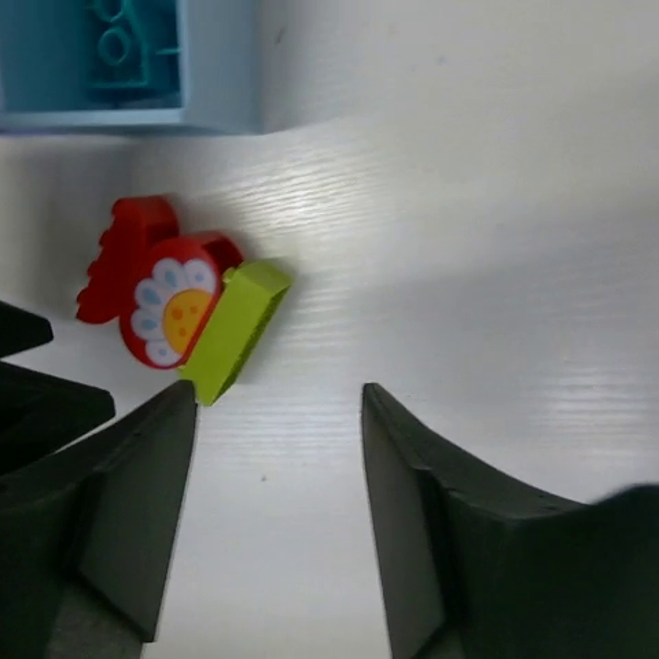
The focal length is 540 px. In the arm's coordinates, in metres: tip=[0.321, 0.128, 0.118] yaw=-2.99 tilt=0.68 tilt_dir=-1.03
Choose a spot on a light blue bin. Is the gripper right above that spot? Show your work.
Light blue bin: at (73, 65)
Where the gripper would land: (352, 313)
Offset right in the picture ≈ -0.109 m
Offset up in the picture ≈ 0.104 m
Picture right, in the arm's axes = (cos(yaw), sin(yaw)) = (cos(-2.99), sin(-2.99)) = (-0.989, -0.151)
Picture up, in the arm's axes = (-sin(yaw), cos(yaw)) = (0.151, -0.989)
Move = offset right × picture right + offset up × picture up = -0.109 × (-0.989, -0.151) + 0.104 × (0.151, -0.989) = (0.124, -0.086) m
Goal = tip + move = (0.321, 0.128) + (0.124, -0.086) = (0.445, 0.042) m
Length of the move = √(0.124² + (-0.086)²) = 0.151 m
Lined up (within 0.02 m)? 0.151 ≥ 0.02, so no
